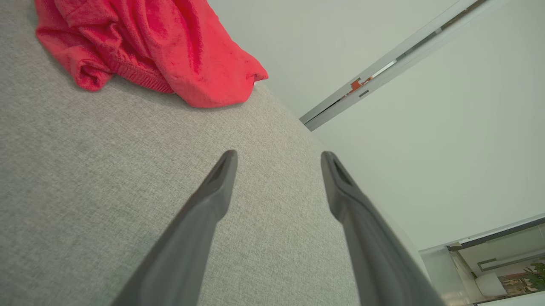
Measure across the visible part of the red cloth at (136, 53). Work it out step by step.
True size ≈ 20.1 cm
Opposite edges: (51, 53), (247, 53)
Size in pixels = 247 - 51 = 196 px
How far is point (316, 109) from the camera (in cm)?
76.1
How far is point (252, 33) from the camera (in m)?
0.648
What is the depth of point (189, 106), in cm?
22.8
